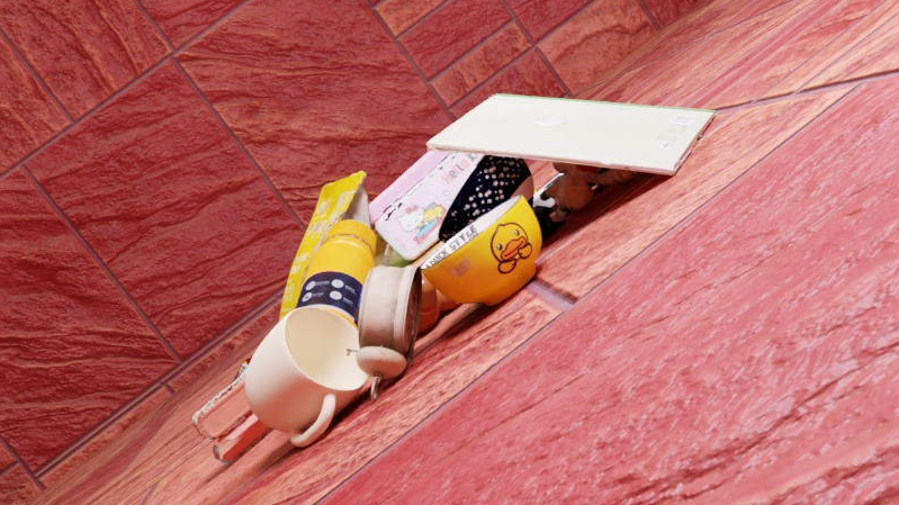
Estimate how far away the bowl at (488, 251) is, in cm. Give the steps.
Edges: (433, 286), (537, 218)
Physical span: about 11.5 cm
Apparent span = sqrt((537 - 433)^2 + (286 - 218)^2) = 124 px
Focal length: about 1030 px
Distance from the camera = focal length * physical span / apparent span = 1030 * 11.5 / 124 = 95.5 cm
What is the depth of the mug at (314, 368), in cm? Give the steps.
Edges: (354, 325), (260, 420)
Physical span: about 12.5 cm
Apparent span = sqrt((354 - 260)^2 + (420 - 325)^2) = 134 px
Distance from the camera = focal length * physical span / apparent span = 1030 * 12.5 / 134 = 96.1 cm
